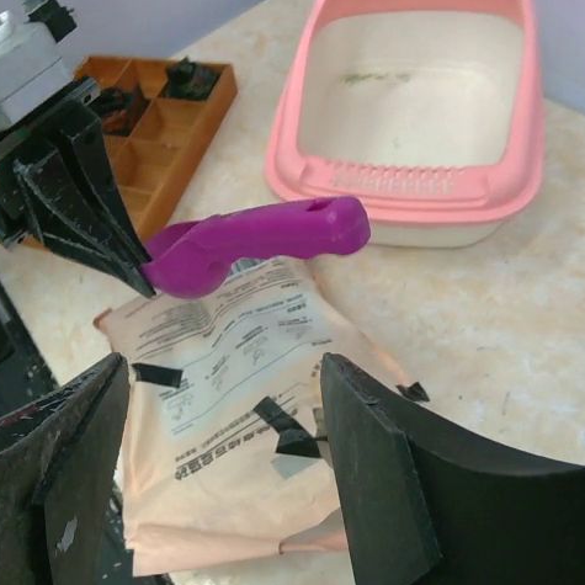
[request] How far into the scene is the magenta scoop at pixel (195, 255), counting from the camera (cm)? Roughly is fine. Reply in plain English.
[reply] The distance between the lens and the magenta scoop at pixel (195, 255) is 28 centimeters.
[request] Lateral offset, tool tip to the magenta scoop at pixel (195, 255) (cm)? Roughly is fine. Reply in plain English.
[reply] For the fingers to line up with the magenta scoop at pixel (195, 255), the hand should shift 2 centimeters left.
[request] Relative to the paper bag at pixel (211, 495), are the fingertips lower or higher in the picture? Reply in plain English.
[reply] In the picture, the fingertips appear higher than the paper bag at pixel (211, 495).
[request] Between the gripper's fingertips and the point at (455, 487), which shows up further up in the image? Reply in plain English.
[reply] The gripper's fingertips are further up in the image.
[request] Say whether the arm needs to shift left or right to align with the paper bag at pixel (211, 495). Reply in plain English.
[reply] Measured against the claw, the paper bag at pixel (211, 495) lies left.
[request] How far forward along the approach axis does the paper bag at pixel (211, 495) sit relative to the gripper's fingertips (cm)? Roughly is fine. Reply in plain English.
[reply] Depth-wise, along the approach, the paper bag at pixel (211, 495) lies in front of the fingers by 4 centimeters.
